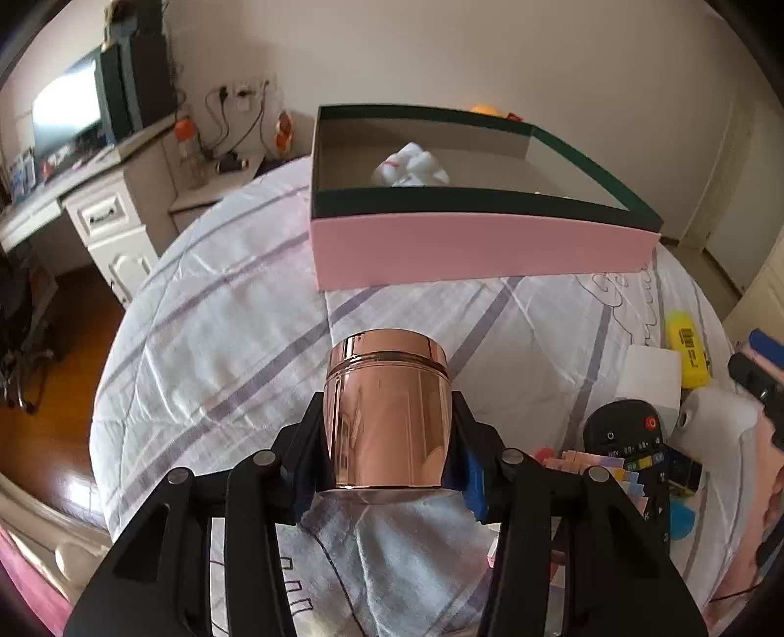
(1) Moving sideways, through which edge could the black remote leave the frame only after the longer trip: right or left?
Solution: left
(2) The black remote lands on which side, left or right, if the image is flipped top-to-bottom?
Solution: right
